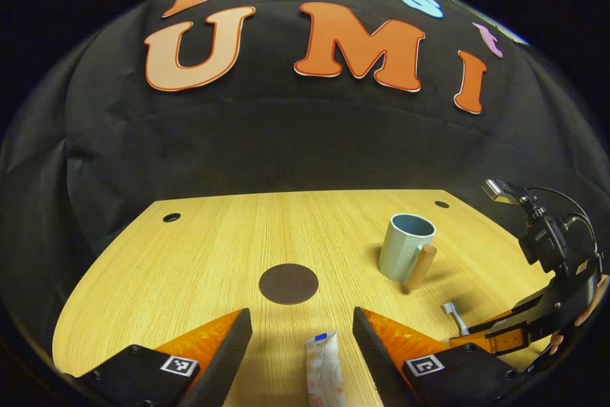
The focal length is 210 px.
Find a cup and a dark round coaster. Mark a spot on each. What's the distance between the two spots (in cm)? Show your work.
Cup: pixel (405, 248), depth ≈ 25.0 cm
Dark round coaster: pixel (289, 283), depth ≈ 28.2 cm
Difference in the image plane ≈ 16.4 cm
Depth difference = 28.2 - 25.0 = 3.2 cm
Straight-line distance = √(difference in the image plane² + depth difference²) = √(16.4² + 3.2²) = 16.7 cm
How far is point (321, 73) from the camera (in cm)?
38.8
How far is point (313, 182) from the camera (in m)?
0.62
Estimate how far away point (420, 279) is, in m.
0.23
